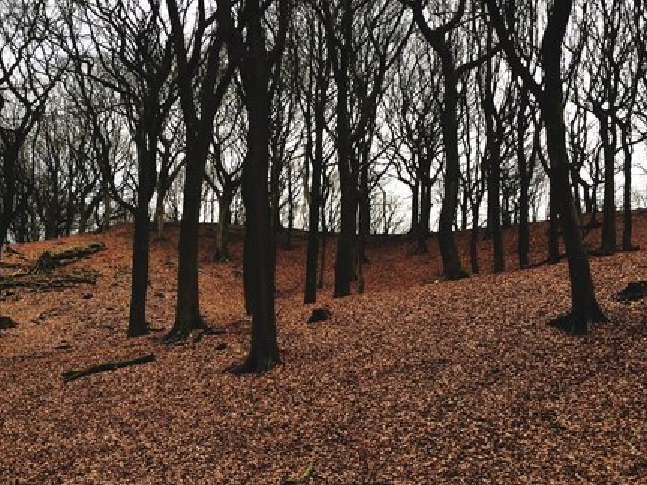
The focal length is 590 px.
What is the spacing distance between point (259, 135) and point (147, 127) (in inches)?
283

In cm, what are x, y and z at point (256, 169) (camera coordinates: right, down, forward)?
(-112, -121, 984)

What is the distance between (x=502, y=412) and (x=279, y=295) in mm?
18944

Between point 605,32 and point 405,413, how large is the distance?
1874 centimetres

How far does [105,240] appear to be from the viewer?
3224 centimetres

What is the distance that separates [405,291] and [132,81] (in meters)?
18.0

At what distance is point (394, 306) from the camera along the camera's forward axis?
13237 millimetres

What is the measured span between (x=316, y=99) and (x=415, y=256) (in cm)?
1507

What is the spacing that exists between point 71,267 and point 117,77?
46.1ft

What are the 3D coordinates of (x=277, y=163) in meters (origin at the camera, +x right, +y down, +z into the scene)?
(-1.98, -3.37, 25.34)

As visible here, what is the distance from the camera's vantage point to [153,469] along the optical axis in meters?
6.29

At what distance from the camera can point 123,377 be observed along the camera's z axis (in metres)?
10.1

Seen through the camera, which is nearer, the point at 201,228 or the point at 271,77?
the point at 271,77

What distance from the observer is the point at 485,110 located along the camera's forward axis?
806 inches

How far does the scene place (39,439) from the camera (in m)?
7.48

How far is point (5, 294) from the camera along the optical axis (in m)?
24.0

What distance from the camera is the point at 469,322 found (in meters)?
10.7

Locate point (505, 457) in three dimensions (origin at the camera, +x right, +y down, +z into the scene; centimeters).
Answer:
(176, 208, 566)

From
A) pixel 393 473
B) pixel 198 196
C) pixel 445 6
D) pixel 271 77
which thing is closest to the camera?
pixel 393 473

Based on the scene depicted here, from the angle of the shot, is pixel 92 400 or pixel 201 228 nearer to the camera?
pixel 92 400

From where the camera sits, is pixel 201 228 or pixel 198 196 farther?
pixel 201 228

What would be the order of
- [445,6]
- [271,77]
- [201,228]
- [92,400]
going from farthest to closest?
[201,228], [445,6], [271,77], [92,400]

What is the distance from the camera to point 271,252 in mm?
10641
